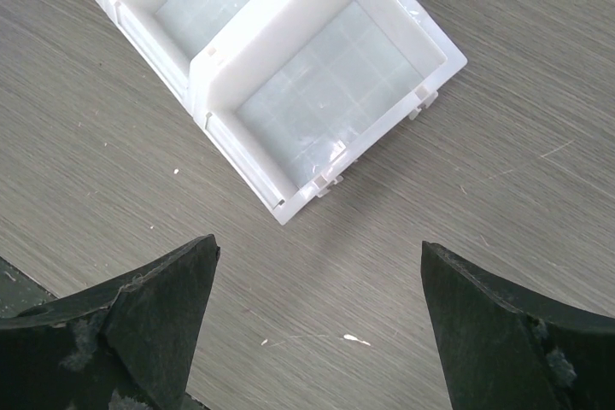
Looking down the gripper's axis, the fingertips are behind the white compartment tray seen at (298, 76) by 21.5 cm.
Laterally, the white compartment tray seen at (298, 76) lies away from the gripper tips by 2.0 cm to the left.
